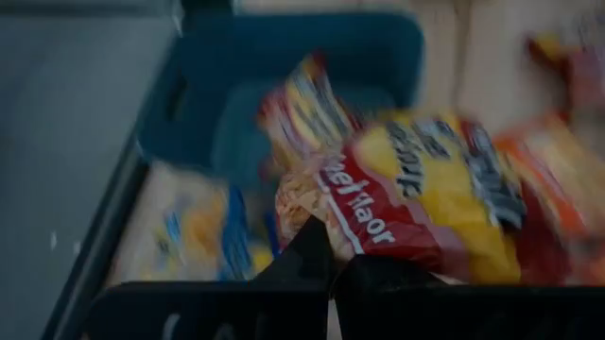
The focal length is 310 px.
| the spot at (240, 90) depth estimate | 42.3 centimetres |
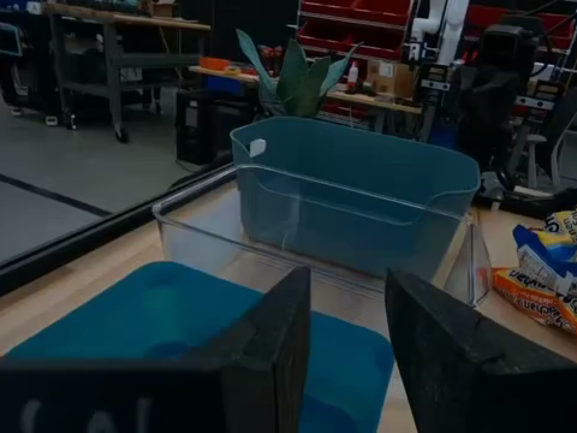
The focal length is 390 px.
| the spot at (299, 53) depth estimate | 52.5 centimetres |
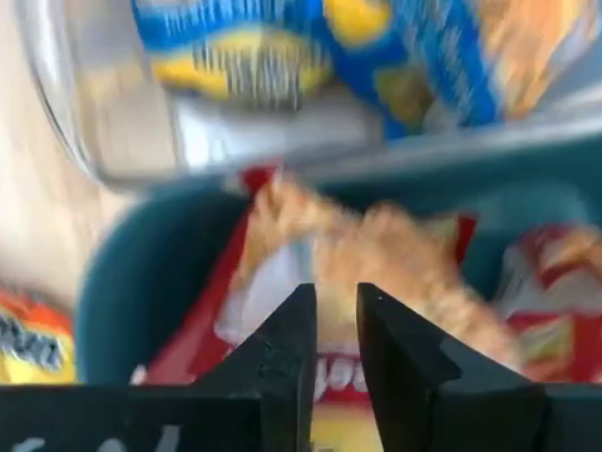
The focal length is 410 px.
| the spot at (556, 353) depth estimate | 16.1 centimetres |
